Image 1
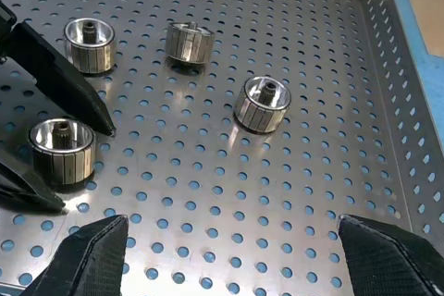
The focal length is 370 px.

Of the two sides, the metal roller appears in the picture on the left.
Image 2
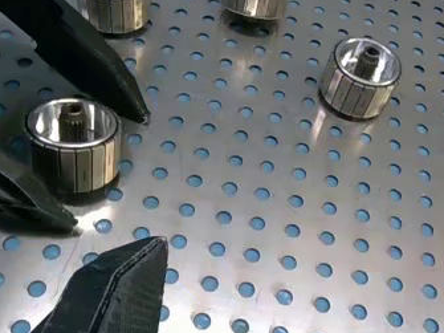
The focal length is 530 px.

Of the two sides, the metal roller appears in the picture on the left.
